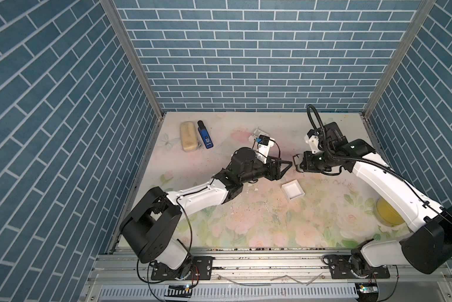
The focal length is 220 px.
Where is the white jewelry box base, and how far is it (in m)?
(293, 189), 0.946 m
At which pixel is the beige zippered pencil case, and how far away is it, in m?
(189, 142), 1.051 m
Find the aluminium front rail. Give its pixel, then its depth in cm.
(258, 274), 74.4 cm
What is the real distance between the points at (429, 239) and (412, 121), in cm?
67.1
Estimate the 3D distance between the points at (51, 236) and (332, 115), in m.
1.26
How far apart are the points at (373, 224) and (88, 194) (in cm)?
105.3
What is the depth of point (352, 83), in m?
1.12
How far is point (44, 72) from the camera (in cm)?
57.9
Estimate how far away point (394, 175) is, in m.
0.49
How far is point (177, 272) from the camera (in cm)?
63.7
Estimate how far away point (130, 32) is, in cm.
91.0
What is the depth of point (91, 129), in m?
0.75
